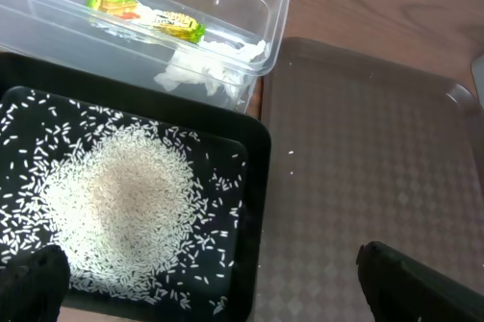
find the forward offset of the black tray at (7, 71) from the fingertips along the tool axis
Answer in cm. Around 21.8 cm to go.
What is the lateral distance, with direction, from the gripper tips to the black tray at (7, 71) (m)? Approximately 0.189 m to the left.
